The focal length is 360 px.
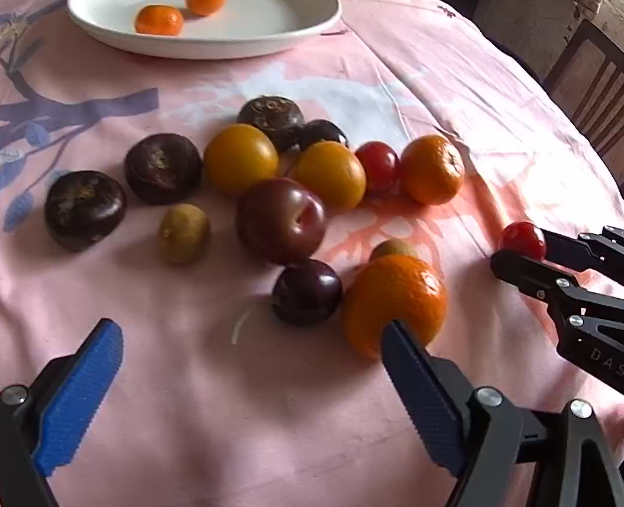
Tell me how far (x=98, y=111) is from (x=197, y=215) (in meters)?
0.12

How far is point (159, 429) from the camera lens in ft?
0.40

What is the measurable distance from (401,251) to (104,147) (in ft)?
0.57

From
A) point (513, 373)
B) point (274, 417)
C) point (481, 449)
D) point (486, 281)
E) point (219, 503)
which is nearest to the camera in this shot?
point (481, 449)

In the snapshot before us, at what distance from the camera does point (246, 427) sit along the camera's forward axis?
13.1 cm

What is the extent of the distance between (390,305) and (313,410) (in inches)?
2.12

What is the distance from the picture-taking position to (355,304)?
0.14 metres

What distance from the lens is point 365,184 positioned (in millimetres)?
194

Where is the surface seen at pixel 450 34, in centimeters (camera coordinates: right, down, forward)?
(19.0, -26.8, 37.8)

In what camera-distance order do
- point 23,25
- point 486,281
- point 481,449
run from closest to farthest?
point 481,449 < point 486,281 < point 23,25

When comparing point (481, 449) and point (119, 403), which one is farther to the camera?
point (119, 403)

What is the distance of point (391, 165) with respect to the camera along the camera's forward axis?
0.20 meters

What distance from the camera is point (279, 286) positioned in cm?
14.2

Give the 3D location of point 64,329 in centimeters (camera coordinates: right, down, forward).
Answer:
(-10.5, 3.6, 12.9)

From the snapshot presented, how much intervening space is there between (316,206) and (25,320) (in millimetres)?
142

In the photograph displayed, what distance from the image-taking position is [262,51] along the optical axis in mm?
232

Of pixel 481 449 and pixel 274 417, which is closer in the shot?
pixel 481 449

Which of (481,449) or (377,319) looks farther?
(377,319)

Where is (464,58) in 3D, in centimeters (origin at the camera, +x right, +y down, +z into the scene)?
(18.6, -21.5, 35.0)

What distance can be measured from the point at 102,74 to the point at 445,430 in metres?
0.28

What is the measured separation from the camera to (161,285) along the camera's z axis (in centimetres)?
15.1

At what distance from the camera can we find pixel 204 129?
20.4 centimetres

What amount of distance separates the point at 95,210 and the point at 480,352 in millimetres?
202
